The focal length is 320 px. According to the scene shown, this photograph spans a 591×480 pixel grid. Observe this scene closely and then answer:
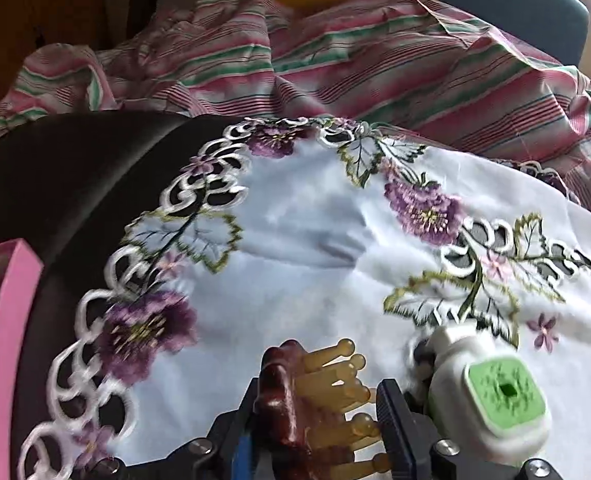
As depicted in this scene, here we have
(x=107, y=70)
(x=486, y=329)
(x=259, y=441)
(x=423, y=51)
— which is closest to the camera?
(x=259, y=441)

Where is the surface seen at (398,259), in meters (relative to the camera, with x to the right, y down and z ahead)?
(0.063, 0.011, 0.187)

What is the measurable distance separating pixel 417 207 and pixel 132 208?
0.679 ft

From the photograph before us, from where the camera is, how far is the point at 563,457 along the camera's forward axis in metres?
0.103

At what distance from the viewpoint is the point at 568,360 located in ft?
0.476

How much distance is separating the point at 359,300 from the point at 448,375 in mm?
66

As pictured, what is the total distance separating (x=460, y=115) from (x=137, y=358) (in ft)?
1.386

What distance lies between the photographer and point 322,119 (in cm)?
30.0

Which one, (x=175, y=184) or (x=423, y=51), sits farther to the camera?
(x=423, y=51)

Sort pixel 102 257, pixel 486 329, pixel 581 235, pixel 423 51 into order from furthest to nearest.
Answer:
pixel 423 51, pixel 581 235, pixel 102 257, pixel 486 329

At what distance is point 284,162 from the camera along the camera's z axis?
0.242 metres

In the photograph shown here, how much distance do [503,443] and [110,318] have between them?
0.653ft

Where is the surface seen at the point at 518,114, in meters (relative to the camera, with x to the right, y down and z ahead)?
(0.259, -0.168, 0.295)

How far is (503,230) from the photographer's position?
0.213 meters

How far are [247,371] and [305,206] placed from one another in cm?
11.4

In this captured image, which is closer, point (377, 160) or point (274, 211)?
point (274, 211)

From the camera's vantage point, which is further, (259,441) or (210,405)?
(210,405)

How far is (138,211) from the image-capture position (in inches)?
8.19

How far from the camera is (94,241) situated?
0.191 meters

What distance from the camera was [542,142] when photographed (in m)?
0.287

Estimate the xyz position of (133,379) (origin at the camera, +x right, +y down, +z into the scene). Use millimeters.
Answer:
(-82, 65, 132)

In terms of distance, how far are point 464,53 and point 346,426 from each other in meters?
0.462

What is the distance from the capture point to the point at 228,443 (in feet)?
0.242
